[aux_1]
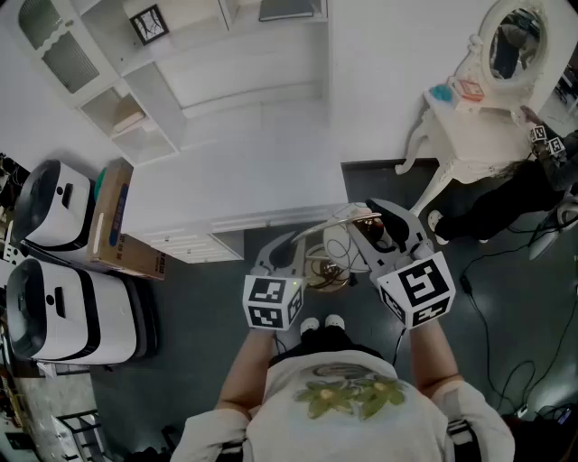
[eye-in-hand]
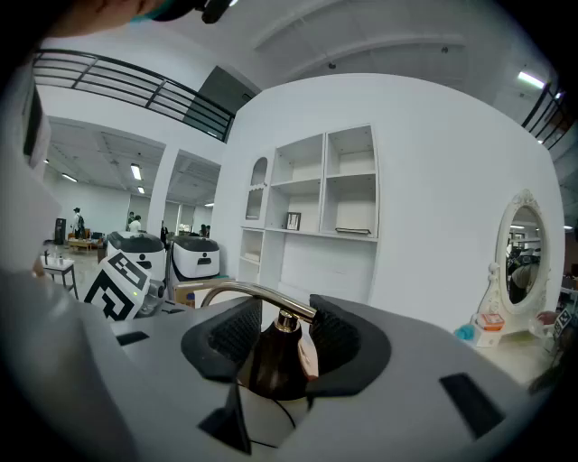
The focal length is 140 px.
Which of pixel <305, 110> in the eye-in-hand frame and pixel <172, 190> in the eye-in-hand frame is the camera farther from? When pixel <305, 110> in the eye-in-hand frame and pixel <172, 190> in the eye-in-hand frame are compared by camera distance, the farther is pixel <172, 190> in the eye-in-hand frame.
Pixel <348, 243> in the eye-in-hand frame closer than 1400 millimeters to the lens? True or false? true
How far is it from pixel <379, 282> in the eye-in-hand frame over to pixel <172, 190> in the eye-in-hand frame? A straight line from pixel <379, 282> in the eye-in-hand frame to pixel <172, 190> in the eye-in-hand frame would be 5820 millimeters long.
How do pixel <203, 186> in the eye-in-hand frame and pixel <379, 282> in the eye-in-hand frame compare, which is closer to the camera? Checking pixel <203, 186> in the eye-in-hand frame against pixel <379, 282> in the eye-in-hand frame, the one with less depth is pixel <379, 282> in the eye-in-hand frame.
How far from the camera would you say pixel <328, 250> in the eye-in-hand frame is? From the lens, pixel <328, 250> in the eye-in-hand frame is about 908 millimeters away.
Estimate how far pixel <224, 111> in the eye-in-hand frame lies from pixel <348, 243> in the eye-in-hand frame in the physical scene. In the real scene, pixel <348, 243> in the eye-in-hand frame and pixel <224, 111> in the eye-in-hand frame are separated by 3419 millimeters, point to point.
